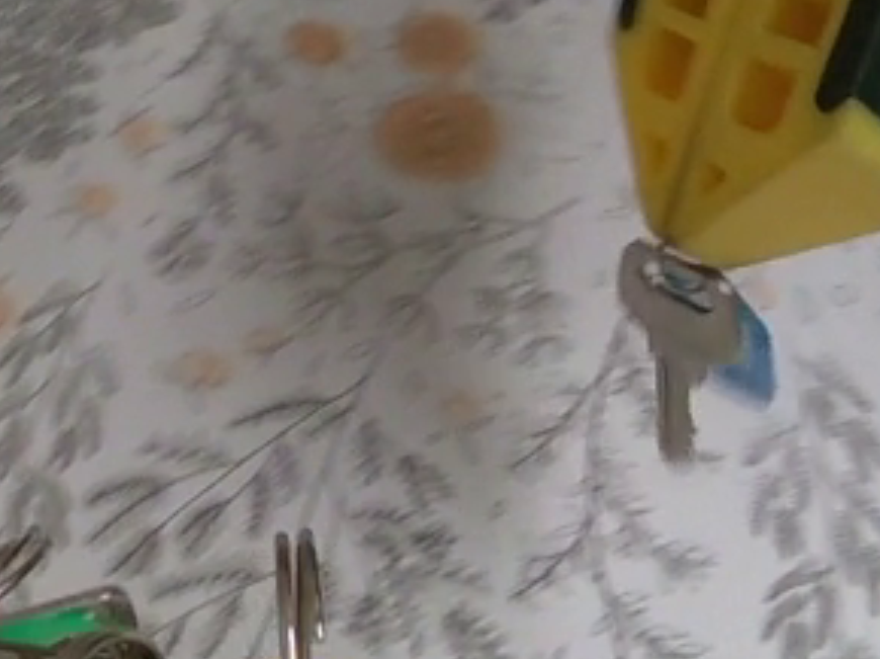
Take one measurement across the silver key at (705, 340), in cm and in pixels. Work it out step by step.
True span ≈ 1.4 cm
Endpoints: (654, 353), (739, 332)
Apparent span = √((739 − 654)² + (353 − 332)²) = 88 px
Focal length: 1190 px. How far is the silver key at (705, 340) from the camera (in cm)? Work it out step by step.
Distance from the camera = focal length × true span ÷ apparent span = 1190 × 1.4 ÷ 88 = 18.9 cm
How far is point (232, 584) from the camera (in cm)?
27.5
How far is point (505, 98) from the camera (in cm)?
36.5
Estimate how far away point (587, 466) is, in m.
0.289
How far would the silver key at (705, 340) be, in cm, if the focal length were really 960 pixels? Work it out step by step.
Distance from the camera = focal length × true span ÷ apparent span = 960 × 1.4 ÷ 88 = 15.3 cm
